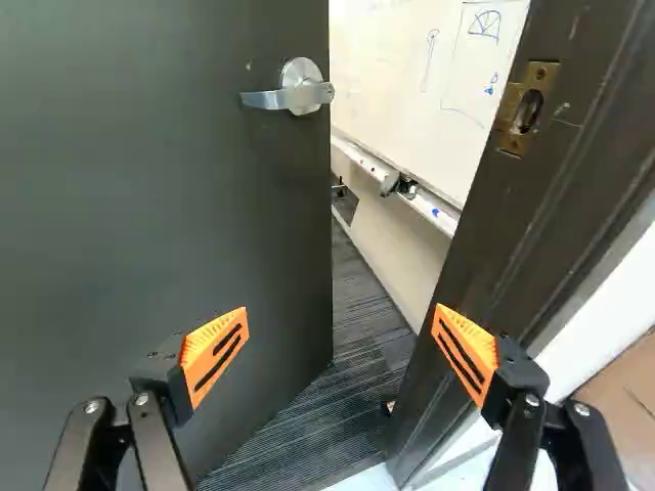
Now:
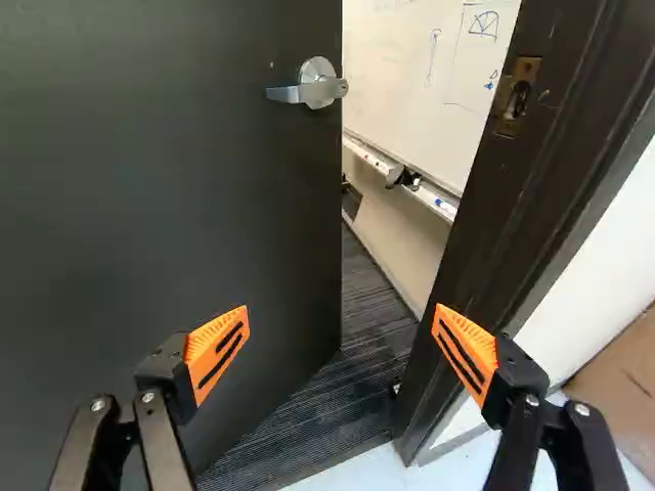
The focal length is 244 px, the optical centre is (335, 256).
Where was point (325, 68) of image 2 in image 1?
[310, 70]
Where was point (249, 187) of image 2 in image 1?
[225, 201]
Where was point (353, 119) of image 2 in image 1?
[348, 122]
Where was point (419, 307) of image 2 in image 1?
[416, 318]
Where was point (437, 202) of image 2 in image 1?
[434, 211]
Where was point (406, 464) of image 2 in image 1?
[400, 487]
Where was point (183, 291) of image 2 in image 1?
[152, 315]
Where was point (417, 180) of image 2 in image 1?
[413, 188]
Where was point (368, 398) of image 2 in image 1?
[361, 415]
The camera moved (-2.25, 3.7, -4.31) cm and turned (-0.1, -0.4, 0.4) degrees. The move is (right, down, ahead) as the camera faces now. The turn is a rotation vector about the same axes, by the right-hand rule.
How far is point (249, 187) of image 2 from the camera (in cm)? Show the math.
In image 1: (225, 201)
Lens distortion: small
With the camera's turn undone = (225, 201) rotated by (0.1, 0.4, -0.4) degrees = (227, 201)
Disparity in x = 227 - 249 = -22 px
Pixels from centre = 227 - 335 = -108 px
Depth = (focal length * move right - pixels from centre * move ahead) / disparity = (244 * (-2.25) - (-108) * (-4.31)) / (-22) = (-549 - 465.48) / (-22) = -1014.48 / (-22) = 46.1 cm
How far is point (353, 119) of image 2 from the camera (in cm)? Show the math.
In image 1: (348, 122)
Lens distortion: small
With the camera's turn undone = (348, 122) rotated by (0.1, 0.4, -0.4) degrees = (349, 121)
Disparity in x = 349 - 353 = -4 px, too small to triangulate
Depth by eye ~ 133.5 cm
